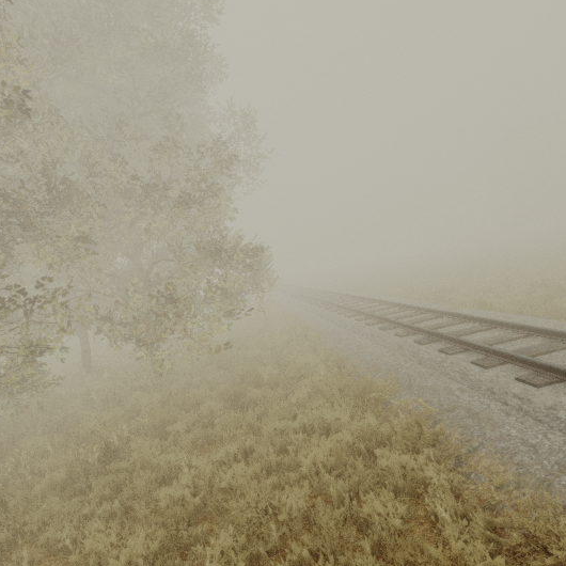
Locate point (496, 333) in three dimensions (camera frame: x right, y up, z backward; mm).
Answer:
(5177, -1262, -8523)

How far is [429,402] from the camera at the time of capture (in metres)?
6.01

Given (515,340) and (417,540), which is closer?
(417,540)

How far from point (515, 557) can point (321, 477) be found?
89.3 inches

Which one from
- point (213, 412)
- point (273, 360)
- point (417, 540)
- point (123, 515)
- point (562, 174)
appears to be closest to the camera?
point (417, 540)

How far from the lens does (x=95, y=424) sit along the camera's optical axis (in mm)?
7507

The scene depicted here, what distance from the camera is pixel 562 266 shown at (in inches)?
683

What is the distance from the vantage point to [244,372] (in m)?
10.3

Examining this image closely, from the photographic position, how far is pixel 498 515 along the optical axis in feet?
12.6

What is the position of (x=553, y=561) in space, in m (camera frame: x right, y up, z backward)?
(2.33, -2.41, -2.96)

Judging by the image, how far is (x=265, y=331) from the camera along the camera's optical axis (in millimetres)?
16587

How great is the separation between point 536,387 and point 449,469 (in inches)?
81.8

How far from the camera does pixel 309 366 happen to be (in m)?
9.75

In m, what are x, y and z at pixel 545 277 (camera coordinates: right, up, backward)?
(12.03, 0.22, -16.28)

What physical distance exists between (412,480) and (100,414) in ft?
27.3

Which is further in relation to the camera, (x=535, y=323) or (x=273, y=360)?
(x=273, y=360)

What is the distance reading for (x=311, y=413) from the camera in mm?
6611

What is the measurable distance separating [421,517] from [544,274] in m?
16.6

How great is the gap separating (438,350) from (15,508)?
8.52m

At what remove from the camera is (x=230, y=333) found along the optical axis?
56.3 feet

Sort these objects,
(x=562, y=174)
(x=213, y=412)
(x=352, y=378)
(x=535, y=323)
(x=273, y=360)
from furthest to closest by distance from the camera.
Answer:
1. (x=562, y=174)
2. (x=273, y=360)
3. (x=535, y=323)
4. (x=352, y=378)
5. (x=213, y=412)

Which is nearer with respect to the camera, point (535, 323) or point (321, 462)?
point (321, 462)
